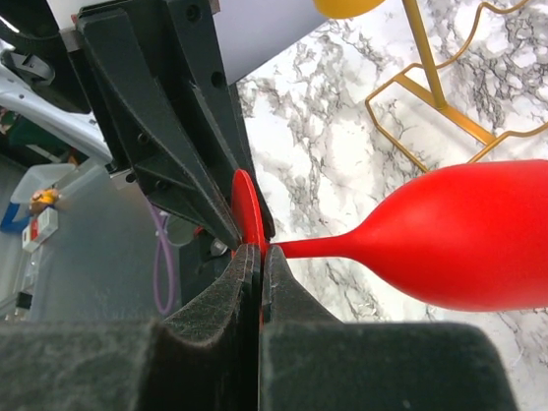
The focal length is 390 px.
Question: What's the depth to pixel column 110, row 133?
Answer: About 20.9 cm.

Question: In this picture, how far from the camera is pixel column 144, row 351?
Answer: Pixel column 144, row 351 sits about 3.2 cm away.

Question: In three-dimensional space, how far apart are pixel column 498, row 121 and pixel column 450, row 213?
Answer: The distance is about 32.2 cm.

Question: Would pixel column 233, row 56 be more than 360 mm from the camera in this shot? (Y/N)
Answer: Y.

